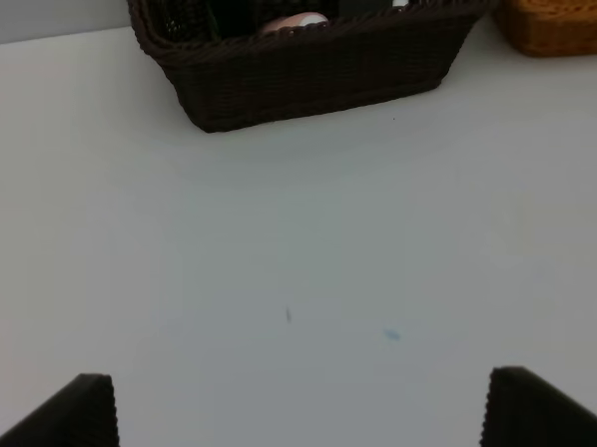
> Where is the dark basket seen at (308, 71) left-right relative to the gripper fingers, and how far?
Right 0.8 inches
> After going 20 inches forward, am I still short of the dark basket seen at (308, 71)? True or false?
False
